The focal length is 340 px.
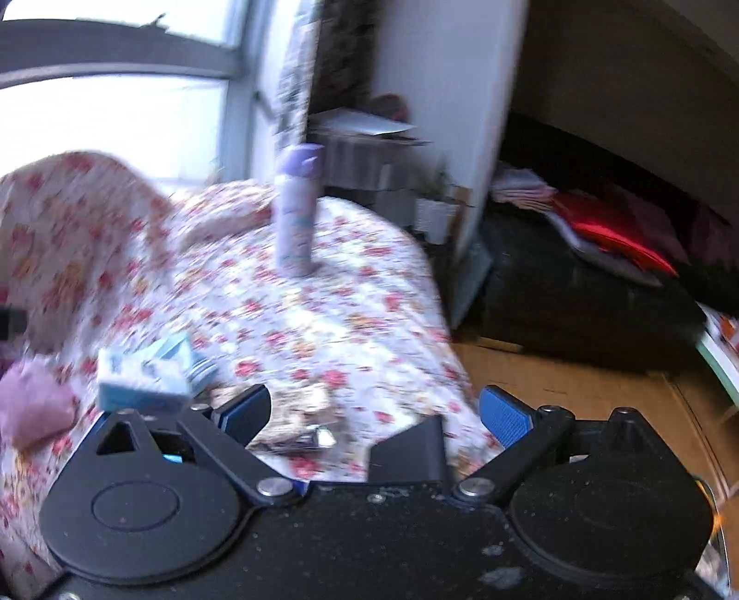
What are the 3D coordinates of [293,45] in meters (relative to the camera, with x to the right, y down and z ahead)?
(-0.238, -0.726, 0.744)

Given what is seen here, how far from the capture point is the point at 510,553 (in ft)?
0.129

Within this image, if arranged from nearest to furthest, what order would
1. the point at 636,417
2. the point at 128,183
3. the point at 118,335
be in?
the point at 636,417, the point at 118,335, the point at 128,183

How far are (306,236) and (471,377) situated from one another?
0.675 m

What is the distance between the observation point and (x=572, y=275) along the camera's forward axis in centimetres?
87.7

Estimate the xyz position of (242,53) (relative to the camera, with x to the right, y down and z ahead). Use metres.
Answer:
(-0.509, -0.938, 0.962)

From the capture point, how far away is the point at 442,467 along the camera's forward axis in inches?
7.64

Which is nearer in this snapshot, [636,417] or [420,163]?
[636,417]

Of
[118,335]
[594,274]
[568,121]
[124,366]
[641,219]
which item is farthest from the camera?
[568,121]

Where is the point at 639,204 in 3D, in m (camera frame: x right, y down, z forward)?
(1.692, -0.651, 1.694)

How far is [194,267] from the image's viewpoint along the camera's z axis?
0.456 m

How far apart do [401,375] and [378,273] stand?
0.712 feet

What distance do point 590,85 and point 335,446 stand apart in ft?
8.663

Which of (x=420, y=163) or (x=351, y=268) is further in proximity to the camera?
(x=420, y=163)

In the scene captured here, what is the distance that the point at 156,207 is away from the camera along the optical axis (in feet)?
1.634

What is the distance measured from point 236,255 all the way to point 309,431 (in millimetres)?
358

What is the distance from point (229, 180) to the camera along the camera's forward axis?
4.033 ft

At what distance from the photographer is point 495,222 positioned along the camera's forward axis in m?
1.075

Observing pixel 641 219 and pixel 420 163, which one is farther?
pixel 641 219

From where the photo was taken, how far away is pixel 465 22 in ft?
2.724

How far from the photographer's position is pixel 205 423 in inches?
2.99

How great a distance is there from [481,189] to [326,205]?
2.050 ft

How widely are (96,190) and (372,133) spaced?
0.638 m
